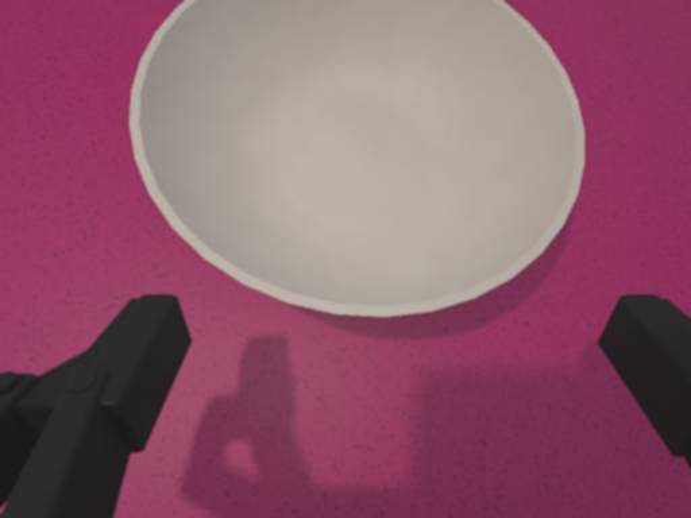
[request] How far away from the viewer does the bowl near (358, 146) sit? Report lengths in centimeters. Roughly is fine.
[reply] 18cm.
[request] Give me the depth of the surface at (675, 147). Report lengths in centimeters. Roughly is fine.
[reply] 20cm.
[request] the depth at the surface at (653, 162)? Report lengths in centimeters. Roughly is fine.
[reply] 20cm.
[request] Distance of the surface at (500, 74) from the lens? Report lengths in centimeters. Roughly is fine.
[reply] 17cm.
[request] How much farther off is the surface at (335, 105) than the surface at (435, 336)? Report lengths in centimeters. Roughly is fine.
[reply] 3cm.
